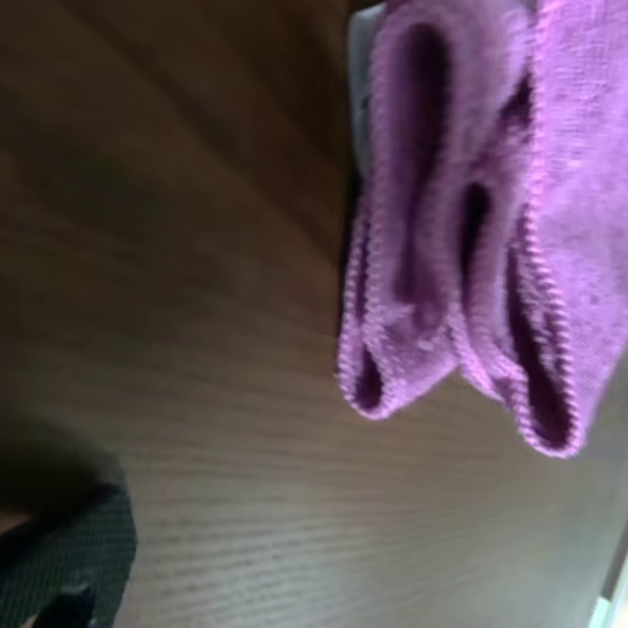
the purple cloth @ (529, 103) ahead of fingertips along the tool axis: 4.6 cm.
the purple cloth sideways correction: Right: 2.8 cm.
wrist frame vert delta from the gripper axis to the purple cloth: Up: 6.1 cm.
